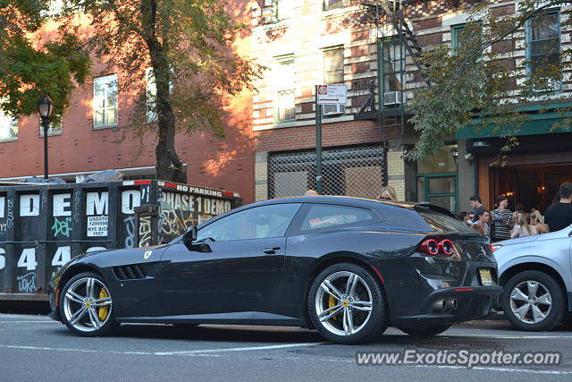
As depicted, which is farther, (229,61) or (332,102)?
(229,61)

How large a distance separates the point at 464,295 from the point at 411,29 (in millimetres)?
14866

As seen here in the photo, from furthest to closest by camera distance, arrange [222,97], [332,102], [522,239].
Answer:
[222,97]
[332,102]
[522,239]

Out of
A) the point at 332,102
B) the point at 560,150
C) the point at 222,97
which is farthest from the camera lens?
the point at 222,97

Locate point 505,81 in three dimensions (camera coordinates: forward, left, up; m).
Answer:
(15.20, -3.91, 1.95)

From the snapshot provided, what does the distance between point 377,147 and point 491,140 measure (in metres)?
3.52

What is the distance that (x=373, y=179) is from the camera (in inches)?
890

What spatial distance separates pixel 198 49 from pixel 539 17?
906 centimetres

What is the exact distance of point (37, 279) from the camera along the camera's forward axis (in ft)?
42.9

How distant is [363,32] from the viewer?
22359 mm

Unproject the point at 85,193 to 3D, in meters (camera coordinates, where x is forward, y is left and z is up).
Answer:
(12.78, 3.01, -0.04)

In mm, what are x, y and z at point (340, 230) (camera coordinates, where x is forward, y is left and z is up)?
(7977, -514, -368)

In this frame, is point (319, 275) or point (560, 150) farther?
point (560, 150)

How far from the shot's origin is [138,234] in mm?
12250

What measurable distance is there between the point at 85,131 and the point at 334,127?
9647 mm

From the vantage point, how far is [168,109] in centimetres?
2058

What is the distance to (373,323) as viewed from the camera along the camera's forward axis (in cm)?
751

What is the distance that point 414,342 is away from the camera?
26.6 ft

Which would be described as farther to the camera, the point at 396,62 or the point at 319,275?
the point at 396,62

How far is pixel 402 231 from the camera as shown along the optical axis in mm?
7727

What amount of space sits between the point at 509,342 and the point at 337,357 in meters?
2.11

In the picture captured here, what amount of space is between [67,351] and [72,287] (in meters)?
1.68

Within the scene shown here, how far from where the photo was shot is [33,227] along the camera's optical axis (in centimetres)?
1313
